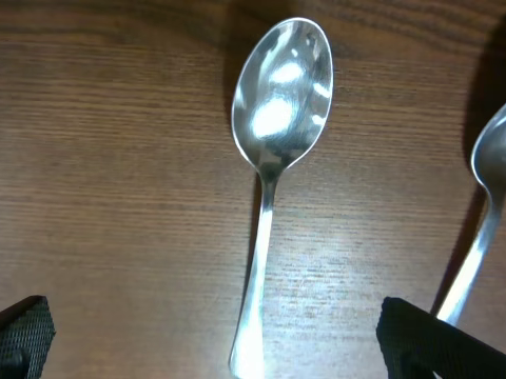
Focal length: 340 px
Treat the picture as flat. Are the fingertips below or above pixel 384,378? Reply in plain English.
In the picture, the fingertips are above pixel 384,378.
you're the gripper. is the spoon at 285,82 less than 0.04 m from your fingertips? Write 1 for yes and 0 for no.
0
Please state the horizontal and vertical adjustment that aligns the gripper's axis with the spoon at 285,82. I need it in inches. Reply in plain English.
To line the gripper up with the spoon at 285,82 in its own frame, it should move 1.1 in right and 2.1 in up.
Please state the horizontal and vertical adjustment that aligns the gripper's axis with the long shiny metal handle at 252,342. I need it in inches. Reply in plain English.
In the gripper's frame, pointing the fingers straight at the long shiny metal handle at 252,342 calls for a shift of 0.9 in right and 3.5 in down.
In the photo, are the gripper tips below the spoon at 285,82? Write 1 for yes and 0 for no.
1.
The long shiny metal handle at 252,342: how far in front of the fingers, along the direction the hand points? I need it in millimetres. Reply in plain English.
The fingertips would draw level with the long shiny metal handle at 252,342 after a forward move of 69 mm.
